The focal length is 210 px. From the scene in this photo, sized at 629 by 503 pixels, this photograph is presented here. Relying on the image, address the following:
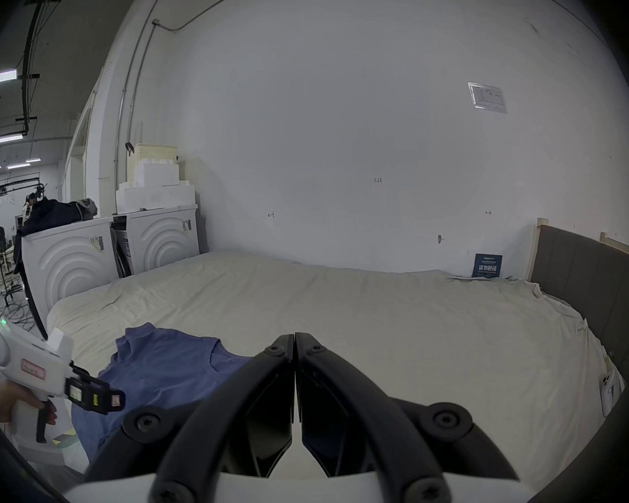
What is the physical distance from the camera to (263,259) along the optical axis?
4.006ft

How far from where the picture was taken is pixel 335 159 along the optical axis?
3.519 ft

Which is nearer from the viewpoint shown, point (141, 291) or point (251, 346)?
point (251, 346)

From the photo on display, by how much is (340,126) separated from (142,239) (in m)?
1.33

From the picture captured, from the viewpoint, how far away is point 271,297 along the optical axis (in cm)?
74.6

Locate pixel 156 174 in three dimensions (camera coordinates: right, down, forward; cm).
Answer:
(-102.4, -50.0, 105.4)

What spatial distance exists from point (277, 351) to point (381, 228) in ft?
3.50

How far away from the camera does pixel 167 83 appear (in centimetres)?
138.3

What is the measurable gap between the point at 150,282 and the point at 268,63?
1537 mm

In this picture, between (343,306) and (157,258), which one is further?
(157,258)

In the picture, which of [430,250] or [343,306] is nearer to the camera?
[343,306]

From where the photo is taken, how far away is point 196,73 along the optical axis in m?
1.23

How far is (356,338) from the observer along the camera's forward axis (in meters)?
0.52

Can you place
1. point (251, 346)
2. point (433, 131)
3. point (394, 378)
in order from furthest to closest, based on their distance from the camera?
point (433, 131)
point (251, 346)
point (394, 378)

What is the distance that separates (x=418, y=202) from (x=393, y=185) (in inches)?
6.11

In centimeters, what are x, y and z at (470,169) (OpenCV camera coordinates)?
(80.1, -40.3, 83.2)

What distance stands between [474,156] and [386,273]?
77.1 cm

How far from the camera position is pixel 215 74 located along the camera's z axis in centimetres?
118.1

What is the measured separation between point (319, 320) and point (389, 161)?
0.85 meters

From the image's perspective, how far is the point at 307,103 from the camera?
1036 millimetres

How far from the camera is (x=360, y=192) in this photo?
3.509ft

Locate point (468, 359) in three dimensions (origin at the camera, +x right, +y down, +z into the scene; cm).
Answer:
(38.2, 26.4, 38.4)

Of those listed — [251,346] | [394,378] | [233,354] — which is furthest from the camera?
[251,346]
